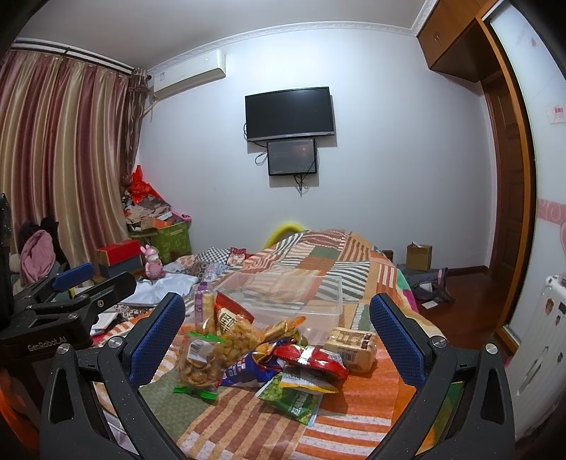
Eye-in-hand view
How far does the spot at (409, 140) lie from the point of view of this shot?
approximately 1.48 m

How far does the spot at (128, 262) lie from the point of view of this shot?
approximately 1.13 m

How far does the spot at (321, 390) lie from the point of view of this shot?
approximately 0.20 m

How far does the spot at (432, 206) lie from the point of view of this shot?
approximately 1.56 m

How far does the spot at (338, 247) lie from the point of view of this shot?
approximately 0.87 m

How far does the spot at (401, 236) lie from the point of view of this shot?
approximately 1.69 m

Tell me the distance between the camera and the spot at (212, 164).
approximately 1.89 m

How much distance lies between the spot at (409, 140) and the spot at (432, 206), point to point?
approximately 0.61 m

